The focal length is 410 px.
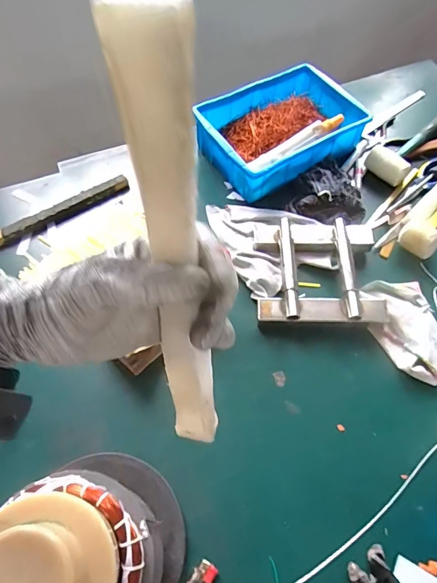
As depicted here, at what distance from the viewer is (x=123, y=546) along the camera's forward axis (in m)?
0.338

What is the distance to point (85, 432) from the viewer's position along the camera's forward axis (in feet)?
1.838

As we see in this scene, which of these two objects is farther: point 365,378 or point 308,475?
point 365,378

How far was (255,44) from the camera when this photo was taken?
162.0 centimetres

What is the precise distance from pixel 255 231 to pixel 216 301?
508mm

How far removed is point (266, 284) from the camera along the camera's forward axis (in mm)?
651

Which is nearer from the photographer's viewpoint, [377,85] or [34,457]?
[34,457]

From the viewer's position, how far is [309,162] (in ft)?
2.482

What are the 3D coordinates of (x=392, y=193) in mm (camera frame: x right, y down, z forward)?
(325, -182, 763)

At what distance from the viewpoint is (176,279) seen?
0.205 m

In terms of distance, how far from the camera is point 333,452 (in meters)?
0.544

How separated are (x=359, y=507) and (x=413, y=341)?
242 millimetres

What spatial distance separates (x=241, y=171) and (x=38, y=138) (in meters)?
1.118

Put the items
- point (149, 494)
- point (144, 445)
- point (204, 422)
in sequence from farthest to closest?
point (144, 445), point (149, 494), point (204, 422)

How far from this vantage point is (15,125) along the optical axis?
55.78 inches

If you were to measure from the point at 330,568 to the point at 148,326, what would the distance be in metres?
0.409

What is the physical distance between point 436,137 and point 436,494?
0.680 metres

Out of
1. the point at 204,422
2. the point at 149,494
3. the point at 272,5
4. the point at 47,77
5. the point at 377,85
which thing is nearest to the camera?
the point at 204,422

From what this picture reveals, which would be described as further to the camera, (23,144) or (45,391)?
(23,144)

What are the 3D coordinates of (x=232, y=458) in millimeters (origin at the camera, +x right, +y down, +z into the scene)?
(19, 225, 549)

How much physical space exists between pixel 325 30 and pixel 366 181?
1184mm

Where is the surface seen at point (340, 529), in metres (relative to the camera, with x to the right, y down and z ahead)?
(0.148, 0.288, 0.494)

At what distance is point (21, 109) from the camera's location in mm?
1372
